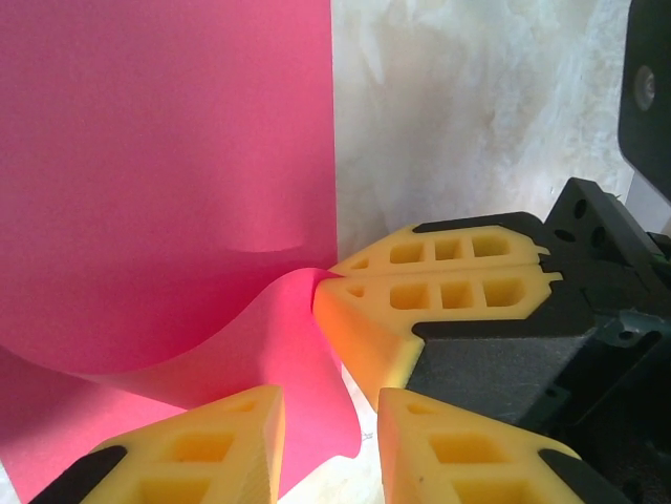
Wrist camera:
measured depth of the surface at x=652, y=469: 81 mm
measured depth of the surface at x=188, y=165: 94 mm
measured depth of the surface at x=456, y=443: 71 mm
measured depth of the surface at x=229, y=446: 70 mm
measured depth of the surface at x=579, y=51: 250 mm
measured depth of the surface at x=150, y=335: 98 mm
